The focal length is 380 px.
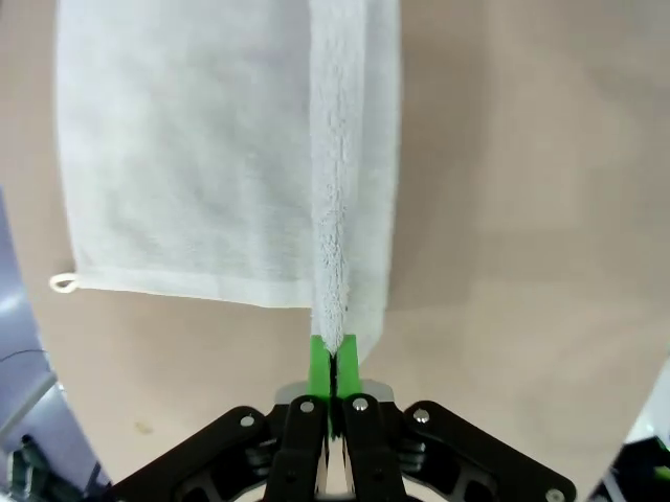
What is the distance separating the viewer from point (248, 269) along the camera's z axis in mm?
242

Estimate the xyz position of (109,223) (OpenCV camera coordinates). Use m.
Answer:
(-0.160, -0.025, 0.239)

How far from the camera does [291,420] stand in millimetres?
97

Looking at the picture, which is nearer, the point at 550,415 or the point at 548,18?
the point at 548,18

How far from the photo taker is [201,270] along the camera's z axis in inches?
9.63

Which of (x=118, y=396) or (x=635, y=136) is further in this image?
(x=118, y=396)

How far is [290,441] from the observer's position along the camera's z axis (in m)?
0.088

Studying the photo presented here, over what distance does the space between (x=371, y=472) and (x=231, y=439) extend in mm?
38

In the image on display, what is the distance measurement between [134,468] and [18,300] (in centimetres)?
174.0

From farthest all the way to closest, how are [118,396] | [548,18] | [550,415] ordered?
[118,396] > [550,415] > [548,18]

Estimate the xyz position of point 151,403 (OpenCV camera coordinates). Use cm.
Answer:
(-16.5, 13.1, 29.9)

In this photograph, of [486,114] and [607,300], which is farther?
[607,300]

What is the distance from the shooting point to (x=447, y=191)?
0.214 m

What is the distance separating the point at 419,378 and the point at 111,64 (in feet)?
1.008

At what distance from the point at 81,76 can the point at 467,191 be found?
0.882 feet

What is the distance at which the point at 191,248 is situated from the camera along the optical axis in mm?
240

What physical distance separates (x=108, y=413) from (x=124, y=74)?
0.313 m

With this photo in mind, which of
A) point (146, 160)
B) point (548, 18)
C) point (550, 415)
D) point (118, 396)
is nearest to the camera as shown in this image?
point (548, 18)

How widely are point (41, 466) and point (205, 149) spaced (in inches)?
115.22

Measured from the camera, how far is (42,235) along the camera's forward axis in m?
0.249

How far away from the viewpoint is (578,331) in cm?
24.0

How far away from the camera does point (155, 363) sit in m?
0.280

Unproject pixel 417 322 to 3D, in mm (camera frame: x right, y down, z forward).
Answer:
(55, 43, 246)
